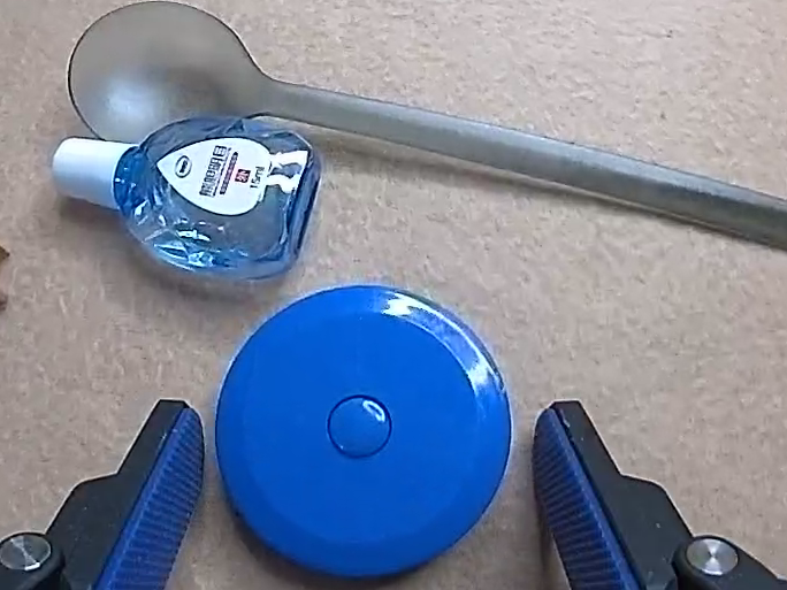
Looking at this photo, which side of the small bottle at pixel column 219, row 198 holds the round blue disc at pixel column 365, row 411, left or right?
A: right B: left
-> A
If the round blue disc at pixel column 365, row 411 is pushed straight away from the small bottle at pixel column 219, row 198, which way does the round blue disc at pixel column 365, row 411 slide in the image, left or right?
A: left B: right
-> B
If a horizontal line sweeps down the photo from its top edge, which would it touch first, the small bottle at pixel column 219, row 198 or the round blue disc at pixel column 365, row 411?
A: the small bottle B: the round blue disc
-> A
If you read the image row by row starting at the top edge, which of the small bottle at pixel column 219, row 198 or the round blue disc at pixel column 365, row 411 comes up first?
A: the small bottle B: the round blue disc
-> A
